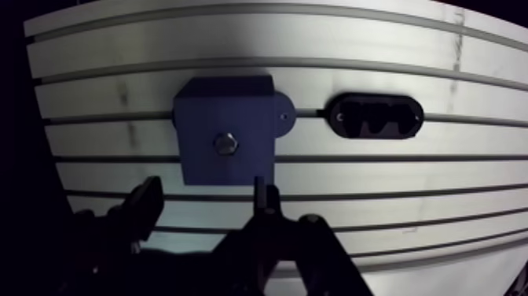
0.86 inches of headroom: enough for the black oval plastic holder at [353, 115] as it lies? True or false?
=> false
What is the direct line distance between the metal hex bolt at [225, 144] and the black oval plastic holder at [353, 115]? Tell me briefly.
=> ~4.9 inches
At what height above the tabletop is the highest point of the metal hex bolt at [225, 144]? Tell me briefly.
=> Its top is 2.8 inches up.
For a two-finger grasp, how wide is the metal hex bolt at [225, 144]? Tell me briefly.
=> I'd say 0.7 inches.
